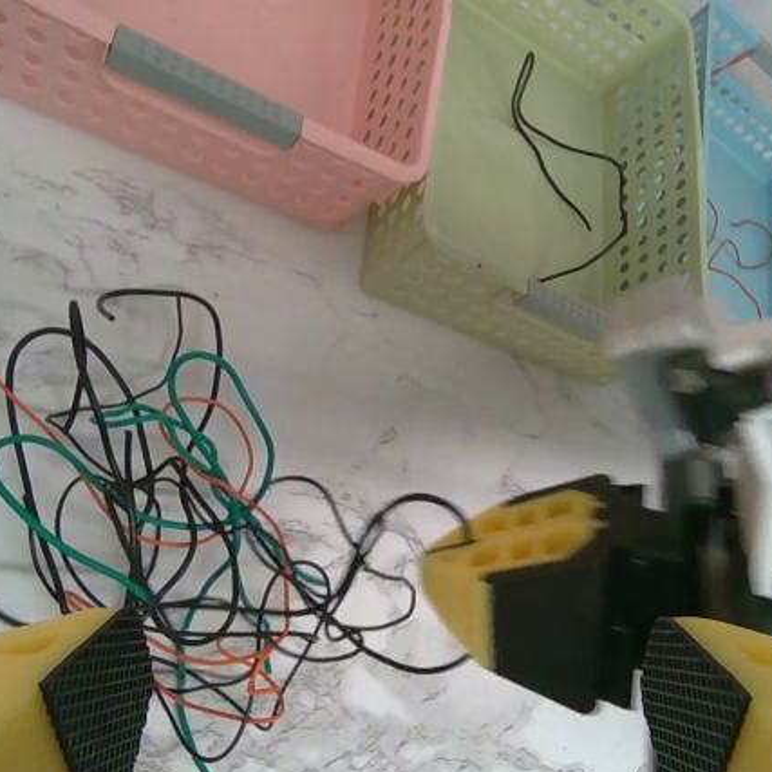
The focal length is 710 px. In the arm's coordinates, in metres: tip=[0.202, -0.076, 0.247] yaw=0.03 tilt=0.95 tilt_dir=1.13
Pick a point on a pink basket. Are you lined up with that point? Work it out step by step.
Pink basket: at (331, 76)
Where the gripper would land if lowered straight down: (88, 644)
Gap right in the picture: about 0.092 m
Gap up in the picture: about 0.329 m
Picture right, in the arm's axes = (cos(yaw), sin(yaw)) = (cos(0.03), sin(0.03)) = (1.000, 0.030)
Picture up, in the arm's axes = (-sin(yaw), cos(yaw)) = (-0.030, 1.000)
Move = gap right * picture right + gap up * picture up = 0.092 * (1.000, 0.030) + 0.329 * (-0.030, 1.000) = (0.082, 0.332) m
Goal = tip + move = (0.202, -0.076) + (0.082, 0.332) = (0.284, 0.256) m
Distance to move = sqrt(0.082^2 + 0.332^2) = 0.342 m
Lined up (within 0.02 m)? 0.342 >= 0.02, so no
